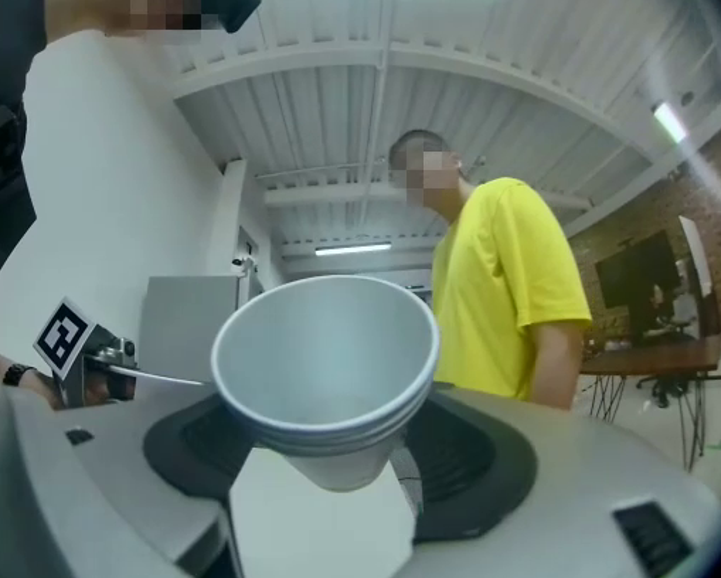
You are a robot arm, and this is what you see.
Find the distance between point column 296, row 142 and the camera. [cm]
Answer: It's roughly 169 cm from the lens.
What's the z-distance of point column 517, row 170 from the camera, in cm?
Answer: Estimated at 228 cm.
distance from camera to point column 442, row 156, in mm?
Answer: Around 537 mm.
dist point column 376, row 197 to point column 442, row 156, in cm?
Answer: Around 199 cm.
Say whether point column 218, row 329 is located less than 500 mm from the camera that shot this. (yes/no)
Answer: no
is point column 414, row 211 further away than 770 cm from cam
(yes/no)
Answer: no
